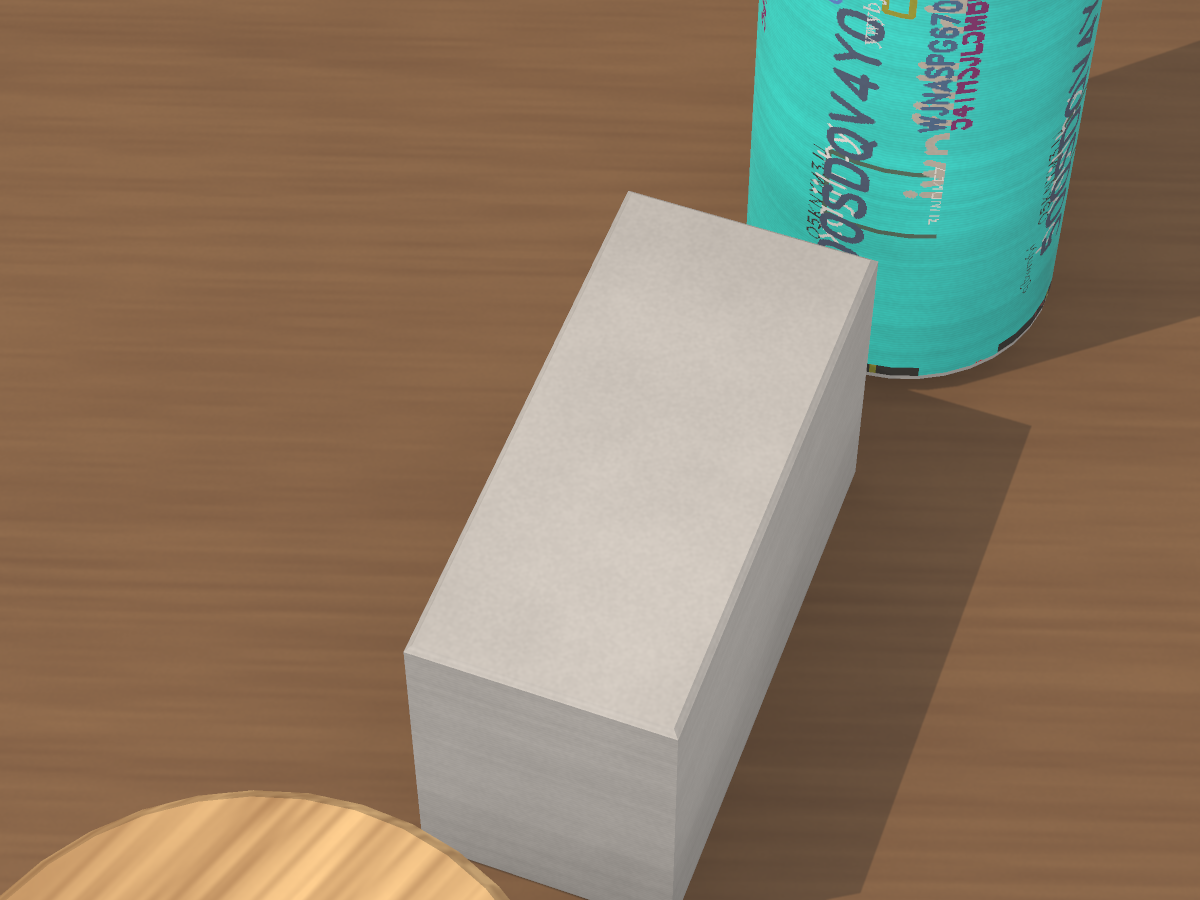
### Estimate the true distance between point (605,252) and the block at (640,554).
55 mm.

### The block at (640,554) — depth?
440 mm.

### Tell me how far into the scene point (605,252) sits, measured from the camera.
472 mm.

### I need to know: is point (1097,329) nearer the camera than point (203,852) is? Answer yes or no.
No.

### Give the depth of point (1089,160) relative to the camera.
558 mm.

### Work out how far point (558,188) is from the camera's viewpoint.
554 mm.

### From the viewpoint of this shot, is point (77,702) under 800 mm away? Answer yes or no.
Yes.

